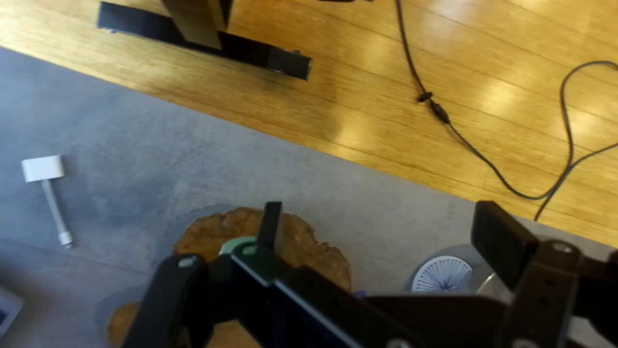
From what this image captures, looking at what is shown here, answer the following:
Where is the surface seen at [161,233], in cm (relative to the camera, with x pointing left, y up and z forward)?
(19.7, -7.6, 46.8)

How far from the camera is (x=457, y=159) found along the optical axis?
1376mm

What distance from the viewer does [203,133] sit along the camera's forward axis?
465 mm

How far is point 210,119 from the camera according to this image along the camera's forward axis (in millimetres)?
465

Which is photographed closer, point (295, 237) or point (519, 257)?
point (519, 257)

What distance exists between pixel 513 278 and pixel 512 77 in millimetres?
1456

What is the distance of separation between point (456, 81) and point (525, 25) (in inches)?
13.42

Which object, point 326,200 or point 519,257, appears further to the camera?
point 326,200

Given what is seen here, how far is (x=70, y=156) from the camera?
442 mm

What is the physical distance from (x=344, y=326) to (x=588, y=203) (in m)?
1.771

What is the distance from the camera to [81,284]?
458 mm

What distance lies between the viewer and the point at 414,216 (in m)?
0.522

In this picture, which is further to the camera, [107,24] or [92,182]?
[107,24]

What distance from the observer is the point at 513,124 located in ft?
4.498

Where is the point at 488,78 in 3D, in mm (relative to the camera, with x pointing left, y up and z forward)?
(-669, 366, 1334)

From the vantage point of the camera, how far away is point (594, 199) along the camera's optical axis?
56.79 inches

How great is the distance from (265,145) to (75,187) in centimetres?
24.4

